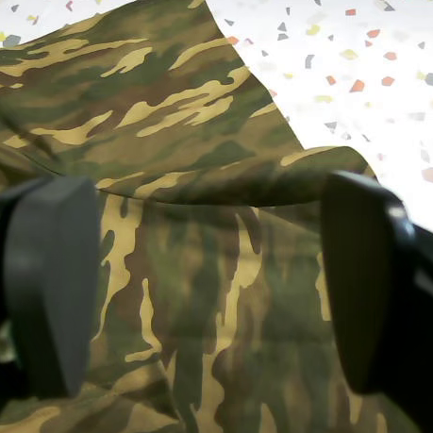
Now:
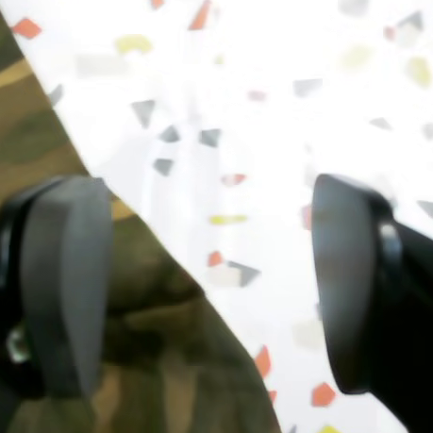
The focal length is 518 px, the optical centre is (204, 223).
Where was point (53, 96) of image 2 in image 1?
[287, 118]
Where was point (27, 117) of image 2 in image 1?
[275, 127]
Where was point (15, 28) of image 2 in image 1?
[268, 90]
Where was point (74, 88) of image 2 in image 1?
[295, 116]
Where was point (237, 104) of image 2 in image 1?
[380, 123]
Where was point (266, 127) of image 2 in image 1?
[395, 134]
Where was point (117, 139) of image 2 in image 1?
[317, 138]
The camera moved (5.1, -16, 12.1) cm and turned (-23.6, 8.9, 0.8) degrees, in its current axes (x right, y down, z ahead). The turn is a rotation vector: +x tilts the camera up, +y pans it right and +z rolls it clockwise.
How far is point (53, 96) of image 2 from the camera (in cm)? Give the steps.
Match in image 1: (287, 118)
Lens distortion: small
Corrected for the turn = (287, 118) rotated by (23.6, -8.9, -0.8) degrees = (209, -138)
Shift in y = -138 − 96 = -234 px
Pixels from centre = -138 − 223 = -361 px
Depth = (focal length × move down − pixels from centre × move ahead) / shift = (518 × (-16) − (-361) × 12.1) / (-234) = (-8288 − (-4368.1)) / (-234) = -3919.9 / (-234) = 16.8 cm
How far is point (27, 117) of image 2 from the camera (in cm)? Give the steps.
Match in image 1: (275, 127)
Lens distortion: small
Corrected for the turn = (275, 127) rotated by (23.6, -8.9, -0.8) degrees = (195, -126)
Shift in y = -126 − 117 = -243 px
Pixels from centre = -126 − 223 = -349 px
Depth = (focal length × move down − pixels from centre × move ahead) / shift = (518 × (-16) − (-349) × 12.1) / (-243) = (-8288 − (-4222.9)) / (-243) = -4065.1 / (-243) = 16.7 cm
